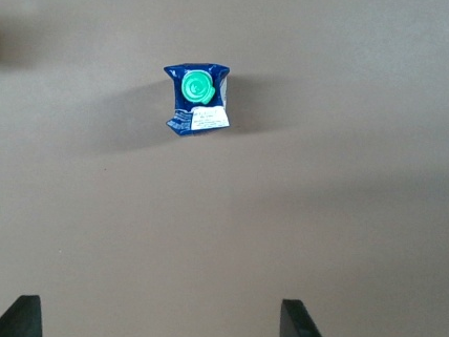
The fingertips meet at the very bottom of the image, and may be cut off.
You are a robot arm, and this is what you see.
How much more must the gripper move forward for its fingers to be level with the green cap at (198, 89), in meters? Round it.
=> 0.26 meters
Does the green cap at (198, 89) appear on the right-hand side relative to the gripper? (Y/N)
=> Y
